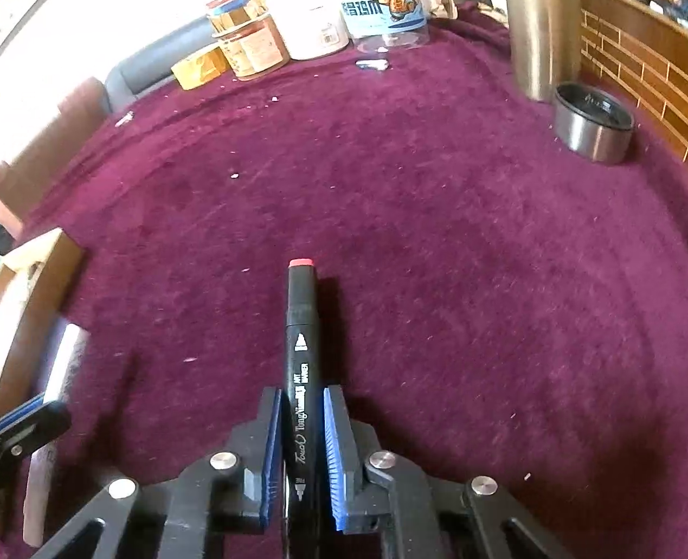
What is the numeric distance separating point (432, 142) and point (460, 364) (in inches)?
5.99

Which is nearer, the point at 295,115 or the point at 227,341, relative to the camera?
the point at 227,341

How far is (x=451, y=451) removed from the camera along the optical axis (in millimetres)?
108

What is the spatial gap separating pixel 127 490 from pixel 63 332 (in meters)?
0.238

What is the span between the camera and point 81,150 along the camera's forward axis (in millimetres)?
538

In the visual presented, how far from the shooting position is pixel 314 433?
108 millimetres

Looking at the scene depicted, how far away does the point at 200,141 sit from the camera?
312 mm

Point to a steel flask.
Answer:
(542, 19)

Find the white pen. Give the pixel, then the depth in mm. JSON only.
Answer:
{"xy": [65, 355], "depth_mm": 133}

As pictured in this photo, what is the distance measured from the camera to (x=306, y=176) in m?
0.221

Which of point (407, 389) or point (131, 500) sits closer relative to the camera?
point (131, 500)

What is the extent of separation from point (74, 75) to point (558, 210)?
233.2cm

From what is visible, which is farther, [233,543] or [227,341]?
[227,341]

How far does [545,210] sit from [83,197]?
0.521 meters

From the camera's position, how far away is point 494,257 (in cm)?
15.1

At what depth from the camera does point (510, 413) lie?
0.361 ft

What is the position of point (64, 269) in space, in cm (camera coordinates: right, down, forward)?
(-26.0, -1.7, 23.5)

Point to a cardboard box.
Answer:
(19, 301)

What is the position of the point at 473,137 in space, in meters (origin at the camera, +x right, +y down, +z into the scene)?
(0.090, -0.097, 0.205)

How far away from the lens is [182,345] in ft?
0.546
